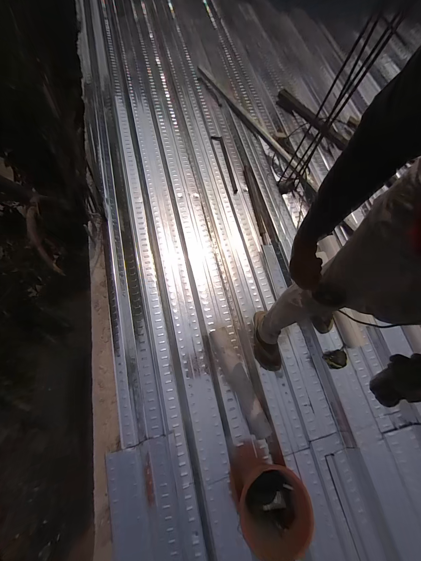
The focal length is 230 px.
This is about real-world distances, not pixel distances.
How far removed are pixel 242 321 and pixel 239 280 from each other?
0.672ft

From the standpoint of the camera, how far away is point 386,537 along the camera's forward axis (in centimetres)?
95.8

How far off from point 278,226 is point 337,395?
902mm

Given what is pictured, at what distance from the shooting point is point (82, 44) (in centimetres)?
192.0

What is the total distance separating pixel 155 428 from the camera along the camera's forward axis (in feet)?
3.014

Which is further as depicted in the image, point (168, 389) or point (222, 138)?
point (222, 138)

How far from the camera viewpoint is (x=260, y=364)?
1.025 m

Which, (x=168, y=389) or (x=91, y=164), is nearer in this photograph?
(x=168, y=389)

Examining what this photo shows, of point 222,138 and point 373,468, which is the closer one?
point 373,468

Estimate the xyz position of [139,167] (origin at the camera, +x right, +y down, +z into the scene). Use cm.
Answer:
(-43.8, -69.2, 139.5)

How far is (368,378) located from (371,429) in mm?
213

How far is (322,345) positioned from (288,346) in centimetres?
16.4

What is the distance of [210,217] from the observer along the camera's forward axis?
1308 mm

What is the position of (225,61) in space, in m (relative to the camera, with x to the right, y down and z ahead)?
(0.109, -1.626, 1.688)

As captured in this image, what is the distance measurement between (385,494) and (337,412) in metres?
0.390

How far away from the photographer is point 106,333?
108.4 cm

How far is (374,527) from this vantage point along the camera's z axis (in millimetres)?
938

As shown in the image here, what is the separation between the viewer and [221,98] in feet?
5.278

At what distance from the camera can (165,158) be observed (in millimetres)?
1398

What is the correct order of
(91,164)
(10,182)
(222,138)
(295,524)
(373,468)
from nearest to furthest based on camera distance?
(295,524) → (373,468) → (91,164) → (222,138) → (10,182)

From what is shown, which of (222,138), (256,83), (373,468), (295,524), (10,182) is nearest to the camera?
(295,524)

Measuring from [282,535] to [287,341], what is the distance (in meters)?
0.676

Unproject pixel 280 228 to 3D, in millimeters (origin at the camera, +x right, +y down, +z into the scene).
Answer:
(395, -295, 1291)
